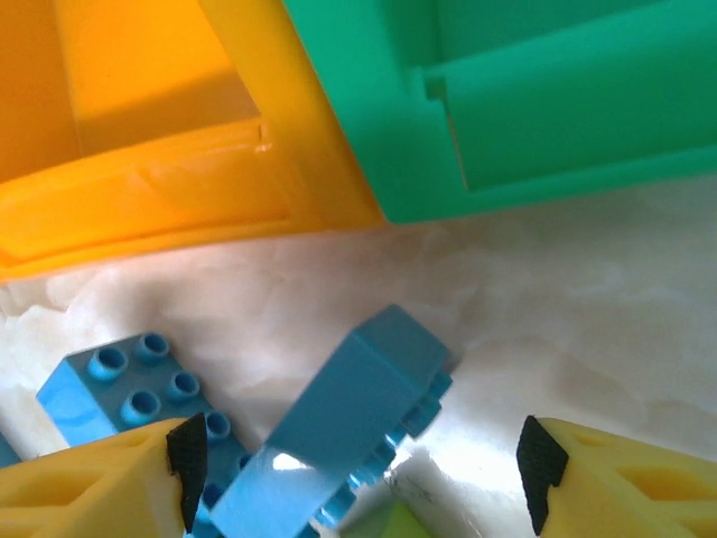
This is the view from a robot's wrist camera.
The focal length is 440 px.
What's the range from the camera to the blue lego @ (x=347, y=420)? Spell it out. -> nine centimetres
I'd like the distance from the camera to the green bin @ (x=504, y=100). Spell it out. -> six centimetres
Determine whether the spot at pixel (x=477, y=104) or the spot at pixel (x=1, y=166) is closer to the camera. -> the spot at pixel (x=477, y=104)
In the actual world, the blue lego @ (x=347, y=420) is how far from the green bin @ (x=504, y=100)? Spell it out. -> seven centimetres
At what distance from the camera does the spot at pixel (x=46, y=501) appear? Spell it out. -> seven centimetres
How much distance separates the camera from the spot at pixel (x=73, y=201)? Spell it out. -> ten centimetres
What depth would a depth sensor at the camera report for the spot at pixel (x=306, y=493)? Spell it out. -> ten centimetres
